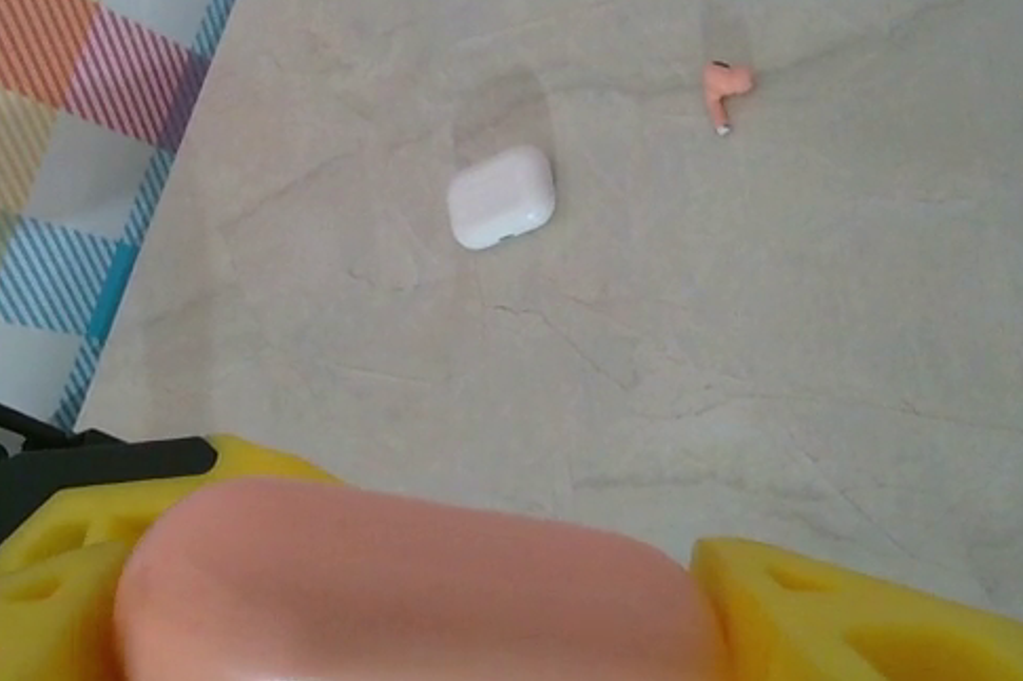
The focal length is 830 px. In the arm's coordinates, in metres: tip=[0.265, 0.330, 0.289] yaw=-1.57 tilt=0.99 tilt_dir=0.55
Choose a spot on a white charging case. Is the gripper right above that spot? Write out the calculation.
White charging case: at (498, 197)
Going straight down, the gripper lands at: (414, 587)
Gap right in the picture: about -0.139 m (measured in the arm's xy plane; from this camera angle, the point appears right of the landing spot)
Gap up in the picture: about 0.177 m
Picture right, in the arm's axes = (cos(yaw), sin(yaw)) = (cos(-1.57), sin(-1.57)) = (0.001, -1.000)
Picture up, in the arm's axes = (-sin(yaw), cos(yaw)) = (1.000, 0.001)
Move = gap right * picture right + gap up * picture up = -0.139 * (0.001, -1.000) + 0.177 * (1.000, 0.001) = (0.177, 0.139) m
Goal = tip + move = (0.265, 0.330) + (0.177, 0.139) = (0.442, 0.469) m
Distance to move = sqrt(0.177^2 + 0.139^2) = 0.225 m
Lined up (within 0.02 m)? 0.225 >= 0.02, so no
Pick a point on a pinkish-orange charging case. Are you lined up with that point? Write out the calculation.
Pinkish-orange charging case: at (412, 620)
Going straight down, the gripper lands at: (414, 587)
Gap right in the picture: about 0.014 m
Gap up in the picture: about -0.002 m
Picture right, in the arm's axes = (cos(yaw), sin(yaw)) = (cos(-1.57), sin(-1.57)) = (0.001, -1.000)
Picture up, in the arm's axes = (-sin(yaw), cos(yaw)) = (1.000, 0.001)
Move = gap right * picture right + gap up * picture up = 0.014 * (0.001, -1.000) + (-0.002) * (1.000, 0.001) = (-0.002, -0.014) m
Goal = tip + move = (0.265, 0.330) + (-0.002, -0.014) = (0.263, 0.316) m
Distance to move = sqrt((-0.002)^2 + (-0.014)^2) = 0.014 m
Lined up (within 0.02 m)? 0.014 < 0.02, so yes
